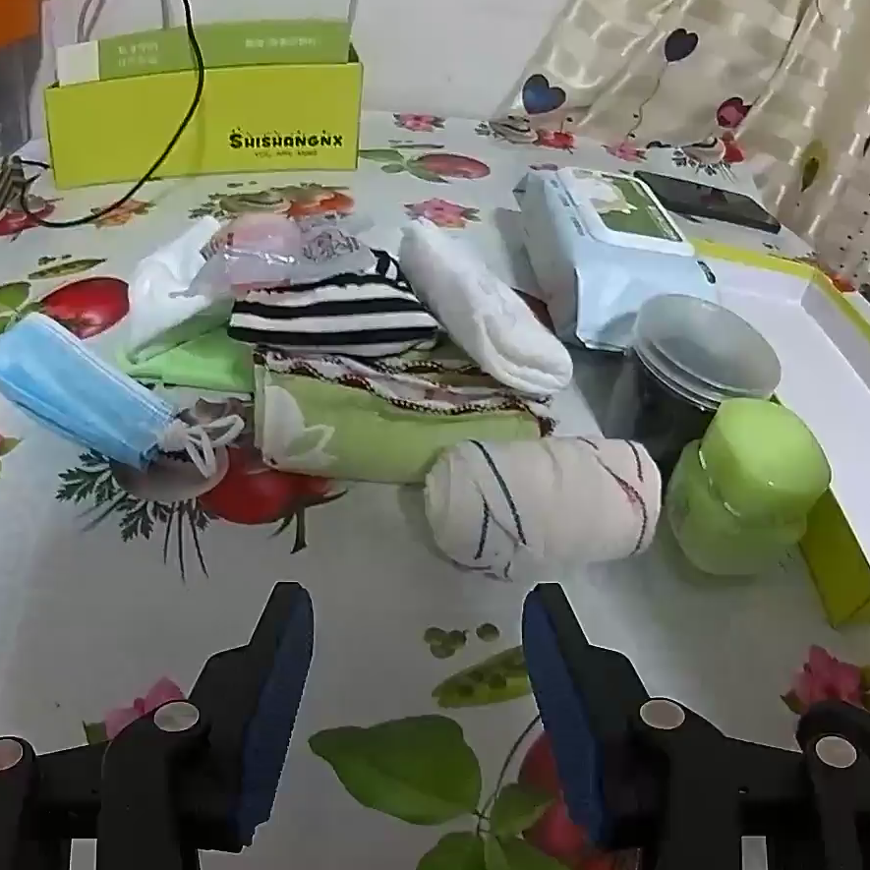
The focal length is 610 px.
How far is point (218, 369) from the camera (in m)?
0.267
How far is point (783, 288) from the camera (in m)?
0.400
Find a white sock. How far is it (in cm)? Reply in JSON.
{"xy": [473, 303], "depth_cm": 18.4}
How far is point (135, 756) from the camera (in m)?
0.067
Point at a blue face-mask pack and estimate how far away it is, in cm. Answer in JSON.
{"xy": [35, 366], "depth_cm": 20.6}
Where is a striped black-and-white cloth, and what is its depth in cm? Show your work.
Position in the image: (369, 312)
Edges: (228, 333), (416, 295)
Size in pixels = √((416 − 228)² + (333 − 295)²) = 192 px
Actual size ≈ 6.9 cm
Depth = focal length × actual size ÷ size in pixels = 610 × 6.9 ÷ 192 = 21.9 cm
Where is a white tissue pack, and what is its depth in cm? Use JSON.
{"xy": [604, 250], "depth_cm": 28.5}
